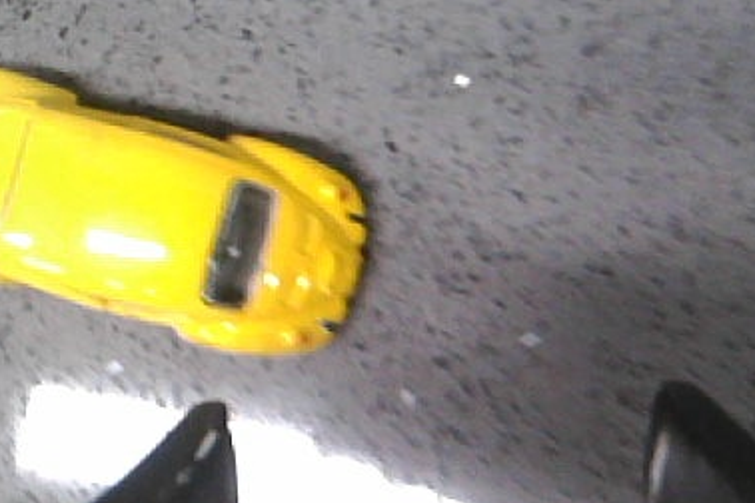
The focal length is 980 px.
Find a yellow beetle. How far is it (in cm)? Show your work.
Location: (224, 240)
Edge pixels: (105, 309), (156, 122)
Size in pixels = √((156 − 105)² + (309 − 122)²) = 194 px
True size ≈ 4.2 cm
Depth = focal length × true size ÷ size in pixels = 980 × 4.2 ÷ 194 = 21.2 cm
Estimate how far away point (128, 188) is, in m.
0.20
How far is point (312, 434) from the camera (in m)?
0.23
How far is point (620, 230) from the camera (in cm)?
22.9
